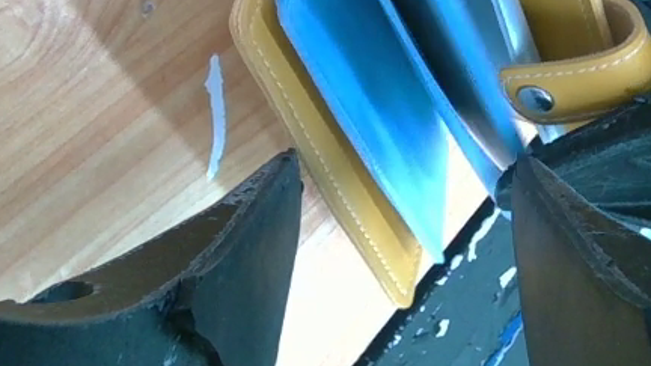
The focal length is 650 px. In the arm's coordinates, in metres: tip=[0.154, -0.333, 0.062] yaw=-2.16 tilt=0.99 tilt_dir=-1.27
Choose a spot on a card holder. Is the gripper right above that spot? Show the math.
Card holder: pixel (585, 59)
Where the gripper would land: (376, 158)
Offset right in the image ≈ 0.032 m
Offset up in the image ≈ 0.025 m
Image right, in the arm's axes = (cos(yaw), sin(yaw)) = (cos(-2.16), sin(-2.16)) = (-0.556, -0.831)
Image up, in the arm's axes = (-sin(yaw), cos(yaw)) = (0.831, -0.556)
Move = offset right × image right + offset up × image up = 0.032 × (-0.556, -0.831) + 0.025 × (0.831, -0.556) = (0.003, -0.040) m
Target = tip + move = (0.154, -0.333) + (0.003, -0.040) = (0.157, -0.373) m
Distance to move = √(0.003² + (-0.040)²) = 0.040 m
Lined up (within 0.02 m)? 0.040 ≥ 0.02, so no
